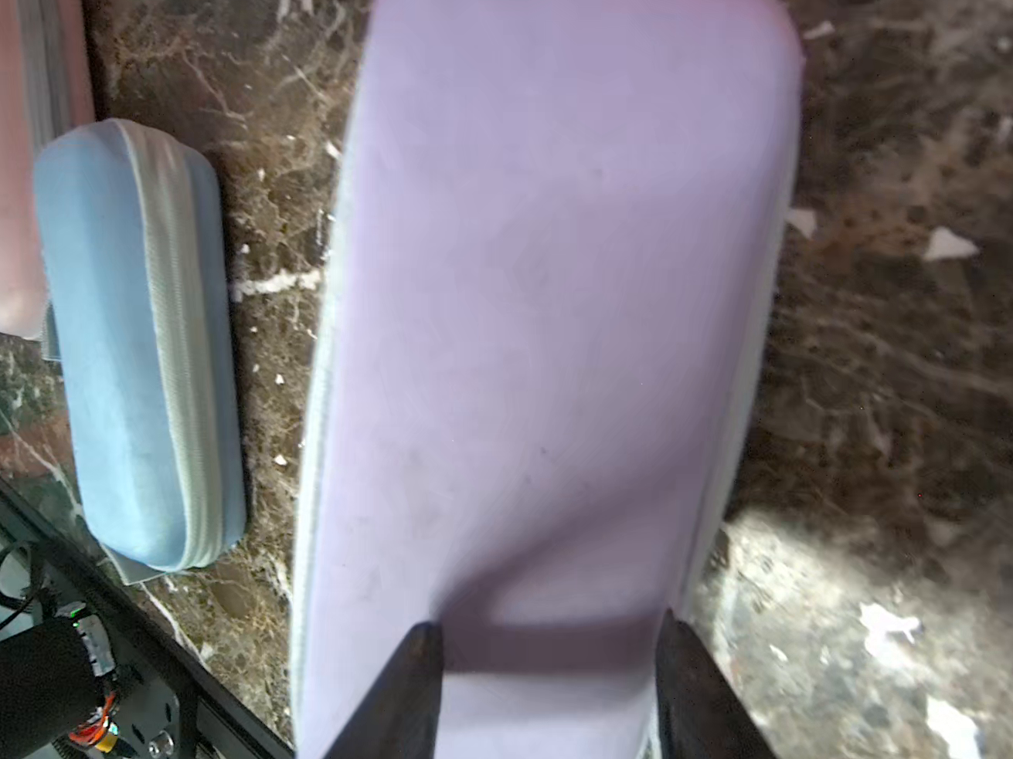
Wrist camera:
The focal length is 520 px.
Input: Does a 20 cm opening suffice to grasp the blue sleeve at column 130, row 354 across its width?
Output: yes
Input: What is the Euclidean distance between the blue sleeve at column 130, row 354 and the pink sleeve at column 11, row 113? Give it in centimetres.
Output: 13.2
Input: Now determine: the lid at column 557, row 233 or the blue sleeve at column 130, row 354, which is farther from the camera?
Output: blue sleeve
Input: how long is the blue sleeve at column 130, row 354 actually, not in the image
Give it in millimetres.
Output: 171
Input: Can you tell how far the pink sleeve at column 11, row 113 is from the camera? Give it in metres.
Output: 0.232
